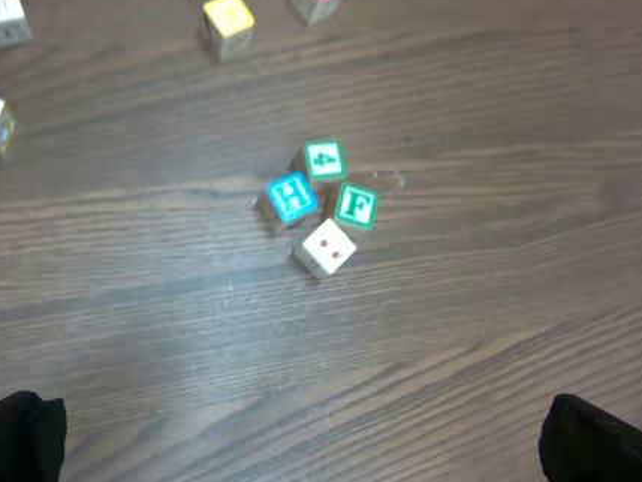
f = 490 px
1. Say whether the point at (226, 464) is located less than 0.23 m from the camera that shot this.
no
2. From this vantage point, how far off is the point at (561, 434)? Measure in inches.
3.5 in
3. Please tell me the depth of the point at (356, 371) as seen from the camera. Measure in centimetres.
37.0 cm
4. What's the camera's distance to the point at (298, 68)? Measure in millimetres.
412 mm
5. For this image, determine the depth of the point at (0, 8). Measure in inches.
12.5 in
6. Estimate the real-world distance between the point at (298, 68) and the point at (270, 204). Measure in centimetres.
13.5 cm
